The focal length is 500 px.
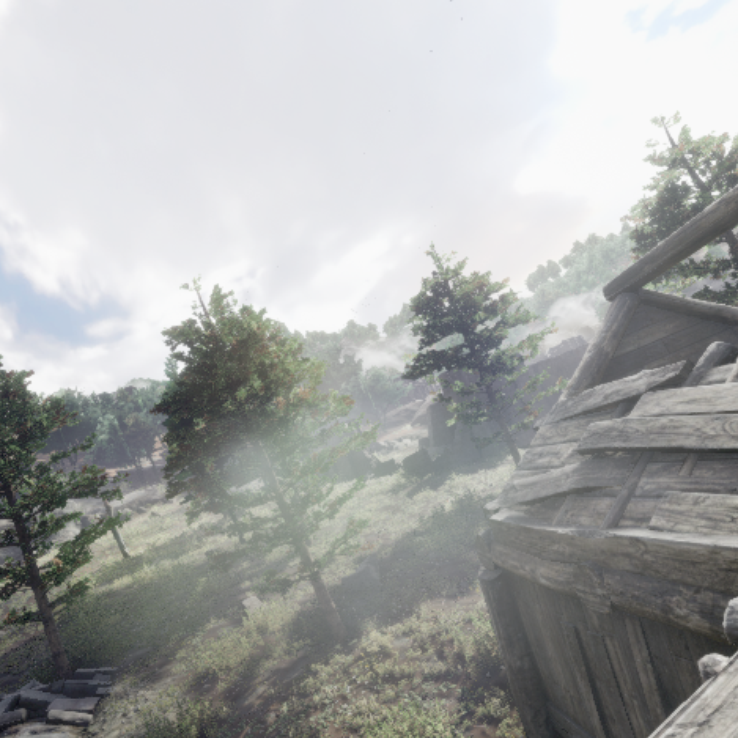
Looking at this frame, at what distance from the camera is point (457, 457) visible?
3174 centimetres

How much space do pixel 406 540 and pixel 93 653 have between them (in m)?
11.6

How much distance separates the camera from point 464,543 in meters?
16.8

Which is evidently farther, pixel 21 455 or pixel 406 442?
pixel 406 442

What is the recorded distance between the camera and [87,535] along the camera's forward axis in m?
14.9

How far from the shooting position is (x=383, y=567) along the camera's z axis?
1722 cm

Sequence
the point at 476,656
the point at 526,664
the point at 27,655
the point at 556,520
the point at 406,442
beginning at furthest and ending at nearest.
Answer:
the point at 406,442
the point at 27,655
the point at 476,656
the point at 526,664
the point at 556,520

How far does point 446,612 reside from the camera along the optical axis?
12.3m

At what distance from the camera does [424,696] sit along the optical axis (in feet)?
30.8

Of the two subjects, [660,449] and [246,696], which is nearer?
[660,449]

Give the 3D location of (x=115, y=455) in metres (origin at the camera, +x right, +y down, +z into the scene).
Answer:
(-37.24, 12.90, 69.95)

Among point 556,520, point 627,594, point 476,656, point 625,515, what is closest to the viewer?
point 627,594

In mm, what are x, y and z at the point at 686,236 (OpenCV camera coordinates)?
(4828, -1974, 8380)

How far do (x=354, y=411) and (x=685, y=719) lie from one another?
201 ft

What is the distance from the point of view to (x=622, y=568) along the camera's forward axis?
5.19m

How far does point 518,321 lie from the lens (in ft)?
76.2

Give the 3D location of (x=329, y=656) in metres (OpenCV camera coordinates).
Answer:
(-0.96, 6.88, 11.48)

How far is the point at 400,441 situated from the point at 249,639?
3803 cm

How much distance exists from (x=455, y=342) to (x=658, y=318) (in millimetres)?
56861

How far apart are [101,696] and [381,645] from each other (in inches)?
323

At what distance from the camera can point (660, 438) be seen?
5603mm

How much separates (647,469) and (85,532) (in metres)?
15.7

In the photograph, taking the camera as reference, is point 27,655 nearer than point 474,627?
No
